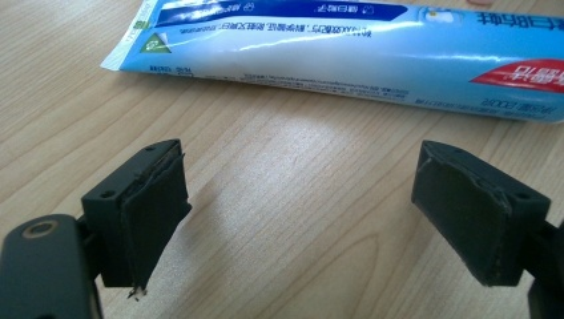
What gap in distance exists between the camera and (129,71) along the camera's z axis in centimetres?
12.7

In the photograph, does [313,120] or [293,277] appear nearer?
[293,277]

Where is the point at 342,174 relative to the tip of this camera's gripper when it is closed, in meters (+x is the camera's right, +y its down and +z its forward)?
(0.015, 0.004, 0.007)

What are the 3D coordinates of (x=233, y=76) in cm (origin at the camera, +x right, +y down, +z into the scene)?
(-2.1, -3.5, 12.2)

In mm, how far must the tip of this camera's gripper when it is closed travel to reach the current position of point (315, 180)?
9

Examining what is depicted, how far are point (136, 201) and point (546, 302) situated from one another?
9.2cm

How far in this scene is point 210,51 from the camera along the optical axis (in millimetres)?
117

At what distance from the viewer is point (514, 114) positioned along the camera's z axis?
11.3cm

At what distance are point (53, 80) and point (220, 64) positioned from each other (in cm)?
8.5

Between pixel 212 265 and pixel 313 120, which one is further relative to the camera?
pixel 313 120

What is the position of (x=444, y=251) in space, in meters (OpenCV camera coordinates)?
(0.061, 0.034, 0.107)

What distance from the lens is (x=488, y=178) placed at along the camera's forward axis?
0.070 m

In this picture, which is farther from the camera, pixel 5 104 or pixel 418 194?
pixel 5 104

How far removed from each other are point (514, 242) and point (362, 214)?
52mm

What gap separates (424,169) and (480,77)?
0.044m

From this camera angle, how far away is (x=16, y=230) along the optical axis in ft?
0.204

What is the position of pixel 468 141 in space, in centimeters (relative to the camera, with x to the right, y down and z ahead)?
(8.1, -0.8, 12.4)

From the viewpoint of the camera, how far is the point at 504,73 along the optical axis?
0.331 feet

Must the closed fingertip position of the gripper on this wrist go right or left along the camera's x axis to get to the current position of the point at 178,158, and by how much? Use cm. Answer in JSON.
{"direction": "left", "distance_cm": 4.2}

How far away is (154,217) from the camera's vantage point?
76 millimetres

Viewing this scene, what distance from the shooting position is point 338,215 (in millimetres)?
112

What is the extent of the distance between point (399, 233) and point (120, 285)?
3.67 inches

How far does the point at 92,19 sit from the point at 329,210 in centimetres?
15.6

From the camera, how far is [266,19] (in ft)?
0.376

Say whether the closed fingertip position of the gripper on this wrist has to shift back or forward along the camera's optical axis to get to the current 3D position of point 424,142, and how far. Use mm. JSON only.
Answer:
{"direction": "back", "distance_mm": 19}
